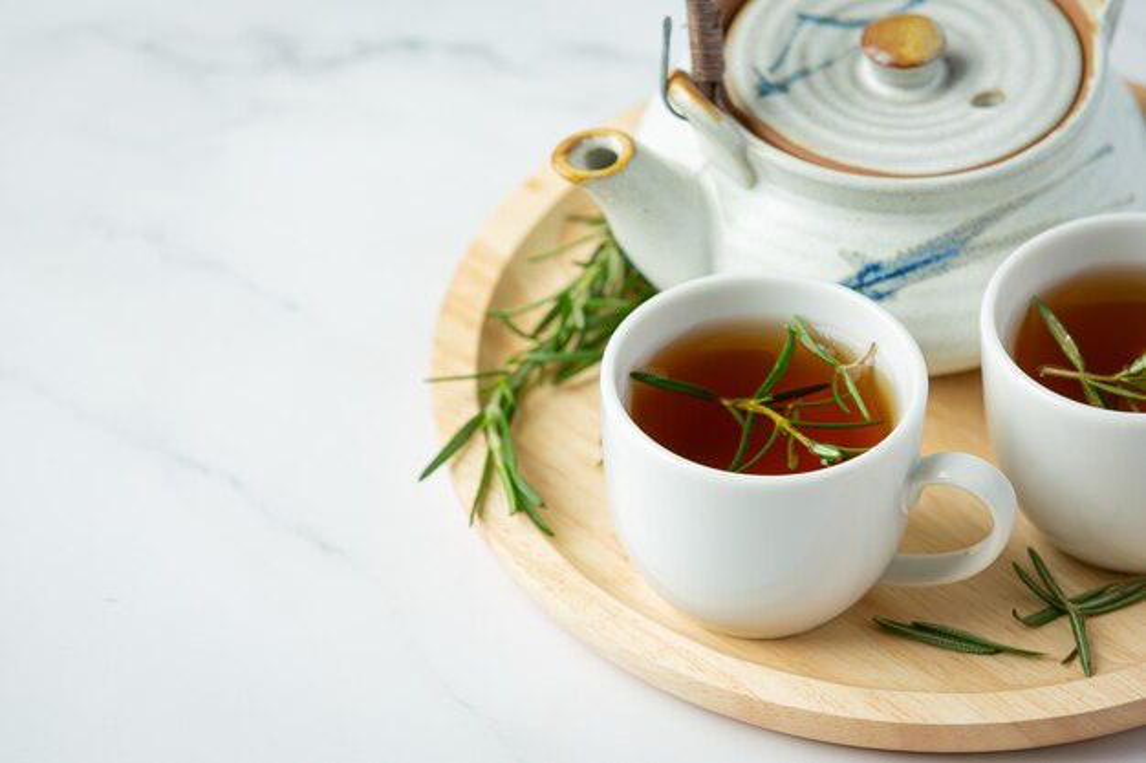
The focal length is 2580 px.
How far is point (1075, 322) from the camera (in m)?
0.650
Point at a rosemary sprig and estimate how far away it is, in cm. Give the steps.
Position in the image: (544, 361)
Endpoints: (471, 522), (614, 240)
Span in the image = sqrt((614 - 471)^2 + (522 - 240)^2) = 316 px
Real span ≈ 8.9 cm
Depth = focal length * real span / span in the image = 2580 * 8.9 / 316 = 72.7 cm
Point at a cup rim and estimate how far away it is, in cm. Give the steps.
Position in the image: (766, 282)
Endpoints: (601, 363), (927, 385)
Span in the image = sqrt((927 - 601)^2 + (385 - 363)^2) = 327 px
Real span ≈ 7.7 cm
Depth = focal length * real span / span in the image = 2580 * 7.7 / 327 = 60.8 cm
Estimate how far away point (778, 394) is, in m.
0.628
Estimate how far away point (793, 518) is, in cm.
59.5
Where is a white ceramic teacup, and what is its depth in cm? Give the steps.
Position in the image: (784, 515)
Endpoints: (601, 390), (985, 566)
Span in the image = sqrt((985 - 601)^2 + (566 - 390)^2) = 422 px
Real span ≈ 10.0 cm
Depth = focal length * real span / span in the image = 2580 * 10.0 / 422 = 61.1 cm
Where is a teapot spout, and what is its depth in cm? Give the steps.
Position in the image: (641, 202)
Endpoints: (577, 134), (707, 273)
Span in the image = sqrt((707 - 577)^2 + (273 - 134)^2) = 190 px
Real span ≈ 5.0 cm
Depth = focal length * real span / span in the image = 2580 * 5.0 / 190 = 67.9 cm
